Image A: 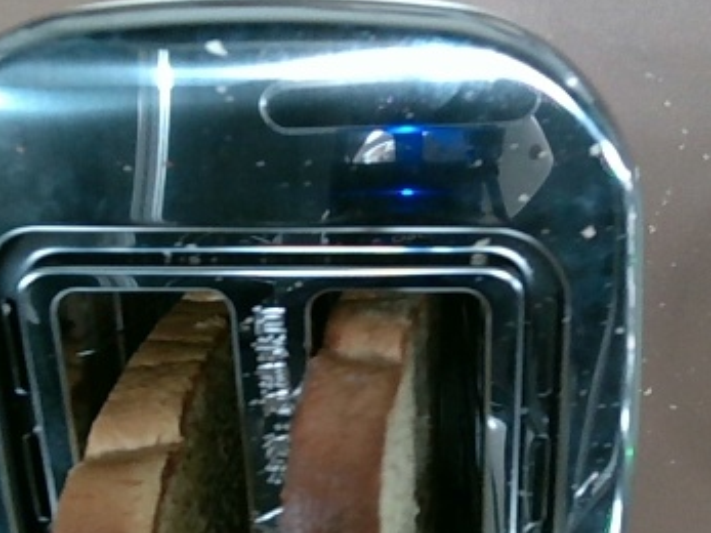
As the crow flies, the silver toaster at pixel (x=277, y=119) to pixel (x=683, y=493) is 30.3 centimeters.
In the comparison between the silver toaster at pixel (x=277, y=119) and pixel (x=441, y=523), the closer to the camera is the silver toaster at pixel (x=277, y=119).
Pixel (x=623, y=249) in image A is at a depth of 14.9 centimeters.
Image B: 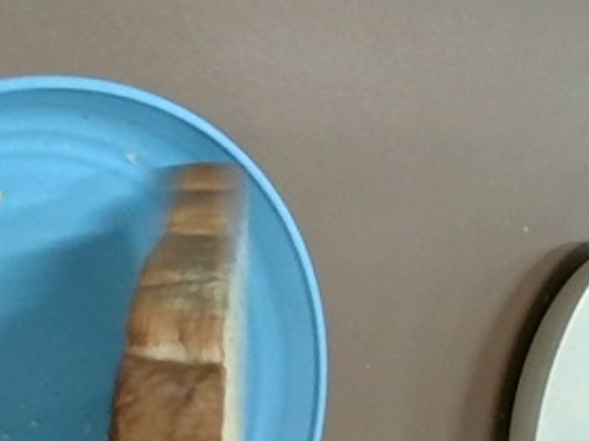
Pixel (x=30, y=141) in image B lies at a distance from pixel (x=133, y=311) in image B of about 10.0 centimeters.
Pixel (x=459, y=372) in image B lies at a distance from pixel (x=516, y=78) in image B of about 14.4 centimeters.
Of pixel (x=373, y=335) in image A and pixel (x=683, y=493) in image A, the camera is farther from pixel (x=683, y=493) in image A.
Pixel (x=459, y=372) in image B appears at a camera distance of 39.6 centimeters.
